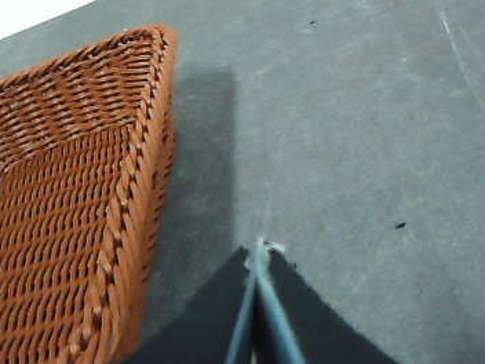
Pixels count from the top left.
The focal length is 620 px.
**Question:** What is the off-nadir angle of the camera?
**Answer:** ~54 degrees

